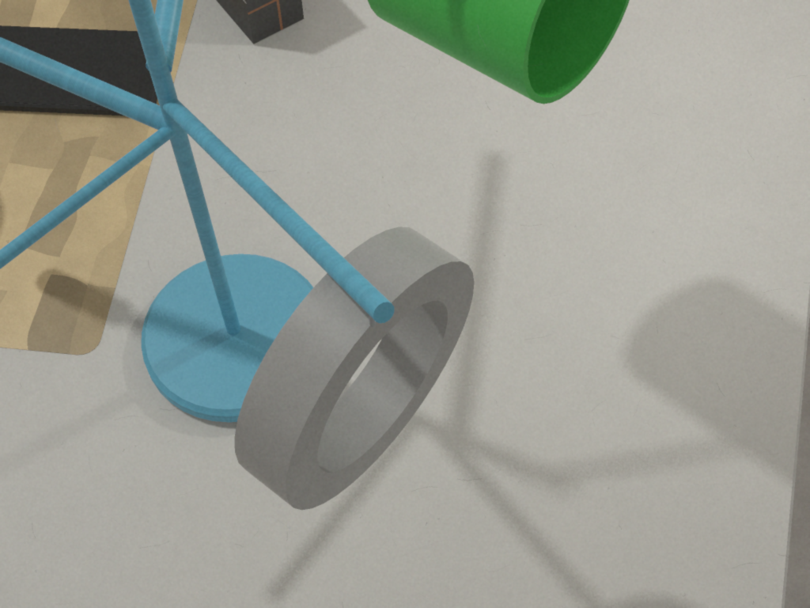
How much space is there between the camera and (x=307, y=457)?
0.391 meters

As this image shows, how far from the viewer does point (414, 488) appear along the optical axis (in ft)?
2.093

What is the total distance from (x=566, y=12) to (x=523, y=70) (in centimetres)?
7.4

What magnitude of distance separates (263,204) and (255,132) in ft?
1.210

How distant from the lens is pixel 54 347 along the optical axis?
686mm

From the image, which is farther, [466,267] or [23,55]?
[23,55]

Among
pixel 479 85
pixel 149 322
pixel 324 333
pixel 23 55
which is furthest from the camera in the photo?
pixel 479 85

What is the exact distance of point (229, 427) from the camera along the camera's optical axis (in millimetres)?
658

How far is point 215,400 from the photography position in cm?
65.2

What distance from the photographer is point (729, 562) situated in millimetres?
615

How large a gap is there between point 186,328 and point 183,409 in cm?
5.0

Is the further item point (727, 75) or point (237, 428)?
point (727, 75)

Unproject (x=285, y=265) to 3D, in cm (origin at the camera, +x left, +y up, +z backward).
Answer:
(7.4, 2.4, -69.9)

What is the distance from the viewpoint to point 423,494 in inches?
25.05

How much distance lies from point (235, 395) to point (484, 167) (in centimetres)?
23.0

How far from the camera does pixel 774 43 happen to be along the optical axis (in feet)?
2.644

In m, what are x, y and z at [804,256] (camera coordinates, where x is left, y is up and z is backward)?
(-0.252, 0.030, -0.714)

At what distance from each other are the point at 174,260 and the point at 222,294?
0.320 feet

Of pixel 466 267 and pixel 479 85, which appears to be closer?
pixel 466 267

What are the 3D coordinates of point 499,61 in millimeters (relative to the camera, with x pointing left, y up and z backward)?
(-38, 98, -458)

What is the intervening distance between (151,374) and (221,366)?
41 millimetres

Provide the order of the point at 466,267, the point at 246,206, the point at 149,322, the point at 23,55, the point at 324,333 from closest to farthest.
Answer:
the point at 324,333, the point at 466,267, the point at 23,55, the point at 149,322, the point at 246,206

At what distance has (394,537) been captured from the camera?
62.4cm
